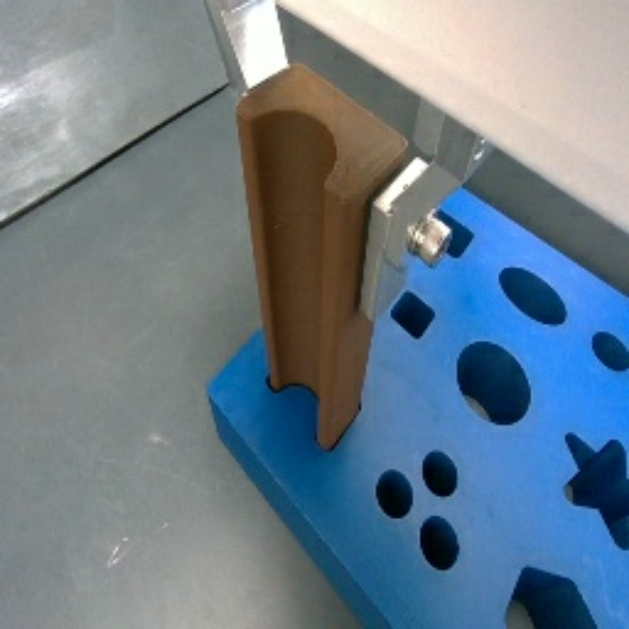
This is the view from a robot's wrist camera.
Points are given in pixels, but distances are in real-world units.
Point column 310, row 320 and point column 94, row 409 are 7.1 inches apart.
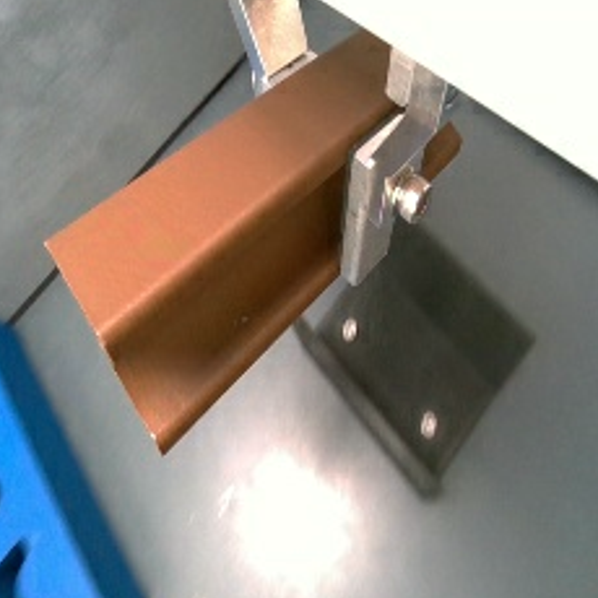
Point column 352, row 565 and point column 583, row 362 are 7.6 inches apart.
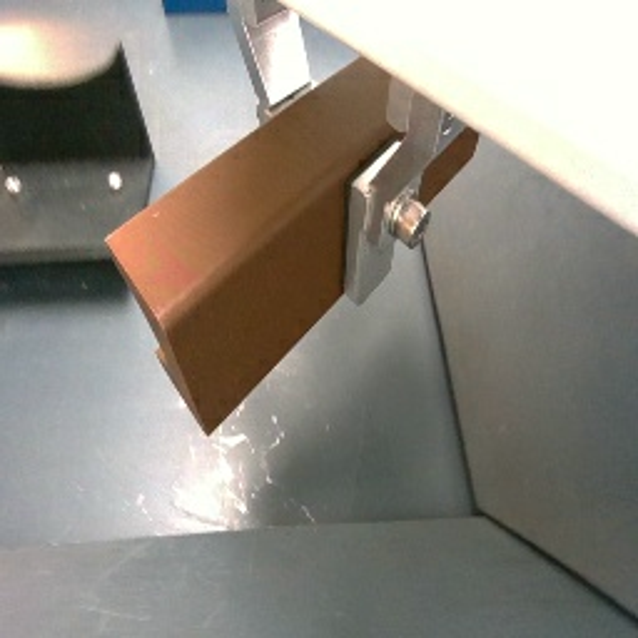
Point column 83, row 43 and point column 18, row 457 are 12.8 inches apart.
